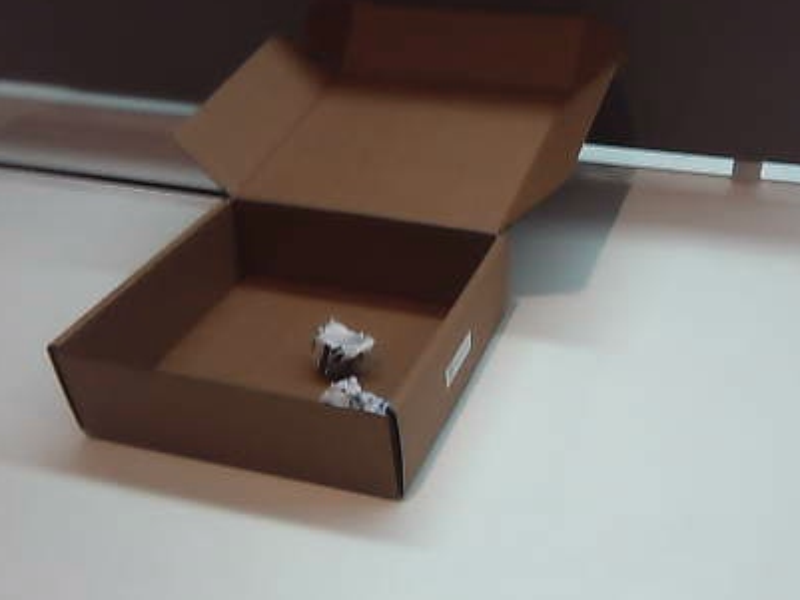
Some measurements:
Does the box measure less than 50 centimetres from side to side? Yes
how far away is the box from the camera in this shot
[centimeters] 67.3 centimetres
